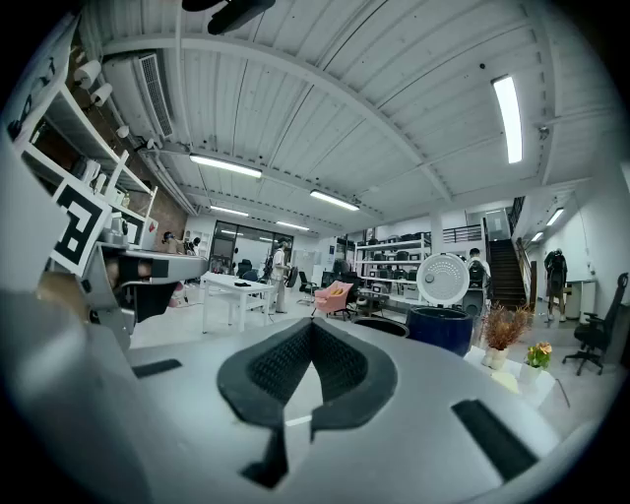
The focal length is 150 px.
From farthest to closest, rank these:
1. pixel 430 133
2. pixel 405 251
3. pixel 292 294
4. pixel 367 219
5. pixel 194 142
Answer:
pixel 292 294
pixel 367 219
pixel 405 251
pixel 194 142
pixel 430 133

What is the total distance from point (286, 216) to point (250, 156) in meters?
2.565

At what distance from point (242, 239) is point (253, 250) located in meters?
0.563

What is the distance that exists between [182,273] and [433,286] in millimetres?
912

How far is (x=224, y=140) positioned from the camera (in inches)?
73.41

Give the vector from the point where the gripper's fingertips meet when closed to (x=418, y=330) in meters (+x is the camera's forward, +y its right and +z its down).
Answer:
(0.326, 0.388, 0.254)

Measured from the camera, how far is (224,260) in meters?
4.934

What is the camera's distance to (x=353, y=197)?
3.047 m

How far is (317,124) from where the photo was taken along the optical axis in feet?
5.242

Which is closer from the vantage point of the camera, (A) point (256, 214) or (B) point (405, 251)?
(B) point (405, 251)

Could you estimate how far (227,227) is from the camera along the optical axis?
500.8cm

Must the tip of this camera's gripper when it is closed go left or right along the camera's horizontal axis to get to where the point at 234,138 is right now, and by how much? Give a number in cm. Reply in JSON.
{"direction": "left", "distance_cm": 122.7}

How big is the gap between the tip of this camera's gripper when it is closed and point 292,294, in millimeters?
5404

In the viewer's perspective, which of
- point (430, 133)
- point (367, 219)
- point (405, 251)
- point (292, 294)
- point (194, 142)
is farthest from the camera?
point (292, 294)

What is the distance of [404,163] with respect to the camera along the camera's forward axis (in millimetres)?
2011

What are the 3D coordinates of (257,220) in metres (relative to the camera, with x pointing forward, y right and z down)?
(5.249, -2.102, -0.926)

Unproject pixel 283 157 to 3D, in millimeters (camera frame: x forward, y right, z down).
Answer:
(2274, -513, -1511)

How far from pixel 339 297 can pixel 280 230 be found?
351.3 cm

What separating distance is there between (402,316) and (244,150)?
14.942 ft

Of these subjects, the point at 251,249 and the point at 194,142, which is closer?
the point at 194,142

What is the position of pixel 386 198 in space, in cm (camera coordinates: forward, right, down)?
(315.0, 166.5, -110.3)

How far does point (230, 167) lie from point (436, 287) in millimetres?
2802

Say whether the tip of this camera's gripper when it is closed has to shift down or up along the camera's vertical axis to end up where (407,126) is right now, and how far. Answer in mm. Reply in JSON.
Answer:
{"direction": "up", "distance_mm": 1523}

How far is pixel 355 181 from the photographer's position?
107.91 inches

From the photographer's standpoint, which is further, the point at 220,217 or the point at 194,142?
the point at 220,217

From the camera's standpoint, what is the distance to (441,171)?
1908 mm

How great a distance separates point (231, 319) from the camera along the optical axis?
215.0 centimetres
